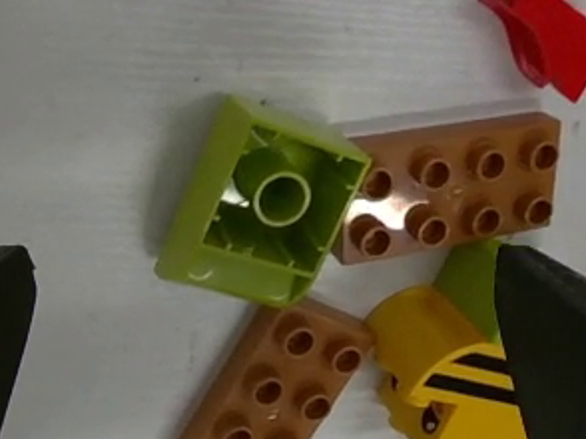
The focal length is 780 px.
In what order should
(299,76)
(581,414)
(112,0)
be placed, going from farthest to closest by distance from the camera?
(299,76)
(112,0)
(581,414)

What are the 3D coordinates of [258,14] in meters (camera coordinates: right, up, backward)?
(-0.008, 0.047, -0.177)

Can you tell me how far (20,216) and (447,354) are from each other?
0.357ft

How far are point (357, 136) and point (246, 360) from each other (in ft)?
0.213

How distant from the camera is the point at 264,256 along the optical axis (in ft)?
0.588

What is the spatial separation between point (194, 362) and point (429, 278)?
7.0 centimetres

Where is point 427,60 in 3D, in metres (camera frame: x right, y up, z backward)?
(0.034, 0.040, -0.196)

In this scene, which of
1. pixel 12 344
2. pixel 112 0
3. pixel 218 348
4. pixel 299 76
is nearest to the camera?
pixel 12 344

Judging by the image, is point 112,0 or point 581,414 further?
point 112,0

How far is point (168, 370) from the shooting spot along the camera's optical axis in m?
0.209

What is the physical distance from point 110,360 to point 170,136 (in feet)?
0.202

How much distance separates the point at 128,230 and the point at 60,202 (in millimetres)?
18

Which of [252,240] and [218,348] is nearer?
[252,240]

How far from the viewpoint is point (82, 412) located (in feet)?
0.674

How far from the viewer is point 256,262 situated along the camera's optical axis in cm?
17.8

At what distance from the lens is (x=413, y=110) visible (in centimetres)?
20.1

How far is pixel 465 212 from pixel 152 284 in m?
0.083

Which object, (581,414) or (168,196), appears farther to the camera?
(168,196)

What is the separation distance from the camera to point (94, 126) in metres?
0.175

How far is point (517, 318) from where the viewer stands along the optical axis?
0.139 meters

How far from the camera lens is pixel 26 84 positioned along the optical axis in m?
0.167

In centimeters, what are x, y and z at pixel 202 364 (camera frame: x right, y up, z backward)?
(-2.4, -3.9, -21.2)

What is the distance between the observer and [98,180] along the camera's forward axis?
0.181m
